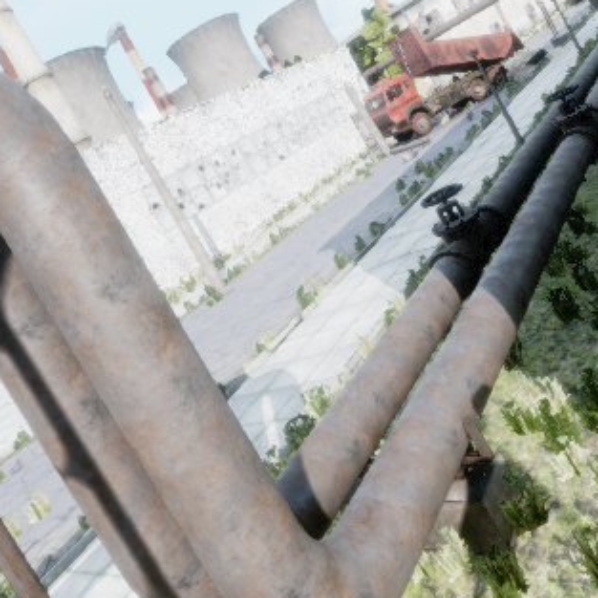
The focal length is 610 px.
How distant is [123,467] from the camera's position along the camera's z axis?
4.24 m

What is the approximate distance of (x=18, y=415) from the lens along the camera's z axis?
22.5 metres

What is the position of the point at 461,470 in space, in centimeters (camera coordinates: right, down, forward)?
(138, 141, 565)

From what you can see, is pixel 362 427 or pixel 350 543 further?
pixel 362 427

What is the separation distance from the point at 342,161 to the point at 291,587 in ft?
130

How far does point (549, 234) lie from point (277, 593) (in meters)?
6.03

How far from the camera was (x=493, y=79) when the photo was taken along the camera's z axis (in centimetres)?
3525

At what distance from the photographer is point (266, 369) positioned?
41.6 feet

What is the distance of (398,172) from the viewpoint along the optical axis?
2704 cm

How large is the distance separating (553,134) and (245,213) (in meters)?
22.5

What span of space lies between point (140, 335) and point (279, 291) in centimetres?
1497

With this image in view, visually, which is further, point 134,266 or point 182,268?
point 182,268

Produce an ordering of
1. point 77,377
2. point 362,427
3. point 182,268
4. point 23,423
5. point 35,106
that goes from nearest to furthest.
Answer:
point 35,106 → point 77,377 → point 362,427 → point 23,423 → point 182,268

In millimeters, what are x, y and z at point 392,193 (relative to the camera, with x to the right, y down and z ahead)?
(3519, -4119, 23029)

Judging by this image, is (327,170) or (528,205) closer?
(528,205)

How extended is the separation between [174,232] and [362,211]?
10.8 meters

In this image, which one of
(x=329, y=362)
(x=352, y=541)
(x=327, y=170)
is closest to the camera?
(x=352, y=541)

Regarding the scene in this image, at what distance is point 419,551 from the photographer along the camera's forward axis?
4.64 m

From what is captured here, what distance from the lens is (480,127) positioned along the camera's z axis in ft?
82.4

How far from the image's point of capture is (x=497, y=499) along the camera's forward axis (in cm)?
551

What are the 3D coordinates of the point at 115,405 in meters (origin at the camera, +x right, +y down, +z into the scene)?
(-1.01, 0.55, 3.44)

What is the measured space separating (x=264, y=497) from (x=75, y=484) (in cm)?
137

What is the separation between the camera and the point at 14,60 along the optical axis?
4673cm
